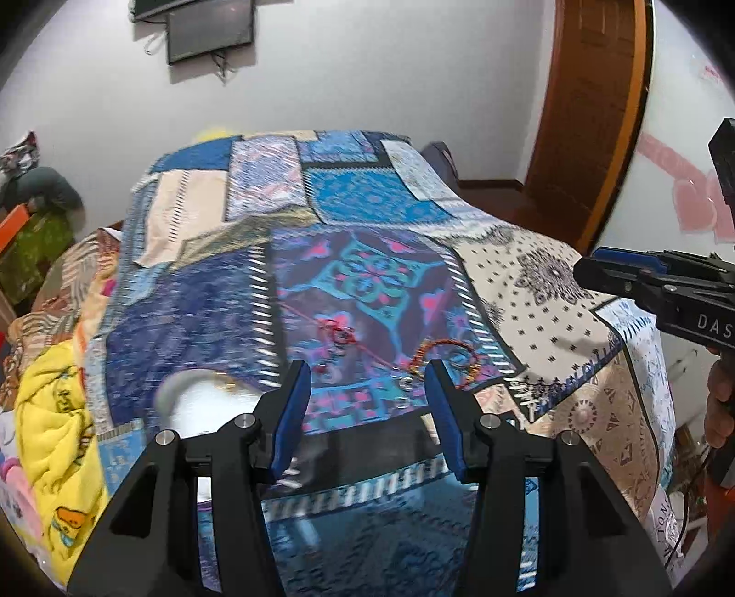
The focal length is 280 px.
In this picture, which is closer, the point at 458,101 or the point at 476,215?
the point at 476,215

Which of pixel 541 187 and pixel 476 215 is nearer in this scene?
pixel 476 215

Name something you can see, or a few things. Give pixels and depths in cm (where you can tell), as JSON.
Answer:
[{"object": "yellow blanket", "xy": [50, 413]}, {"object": "red beaded necklace", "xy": [337, 337]}, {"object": "patchwork bedspread", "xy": [367, 206], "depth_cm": 52.4}, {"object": "wooden door", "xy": [592, 115]}, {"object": "white dish-like container", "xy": [201, 404], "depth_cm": 16.3}, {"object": "orange-brown beaded bangle", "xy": [440, 353]}]

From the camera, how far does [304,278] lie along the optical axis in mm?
264

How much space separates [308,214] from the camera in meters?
0.42

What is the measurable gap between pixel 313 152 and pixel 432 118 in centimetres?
114.7

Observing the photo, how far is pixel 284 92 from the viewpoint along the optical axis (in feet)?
3.40

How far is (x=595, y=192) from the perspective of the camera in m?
1.27

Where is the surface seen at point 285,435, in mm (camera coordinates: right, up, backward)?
(-25, -42, -76)

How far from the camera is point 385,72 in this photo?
1.11 metres

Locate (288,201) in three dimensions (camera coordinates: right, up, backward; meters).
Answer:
(-0.159, 0.187, -0.521)

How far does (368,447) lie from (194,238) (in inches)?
17.40

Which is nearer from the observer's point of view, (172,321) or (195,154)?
(172,321)

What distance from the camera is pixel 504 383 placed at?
22.3 centimetres

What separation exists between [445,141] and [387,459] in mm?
1795

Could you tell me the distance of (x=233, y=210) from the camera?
1.605ft

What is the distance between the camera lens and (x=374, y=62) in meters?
1.05

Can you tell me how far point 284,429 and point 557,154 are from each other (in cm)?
217.7
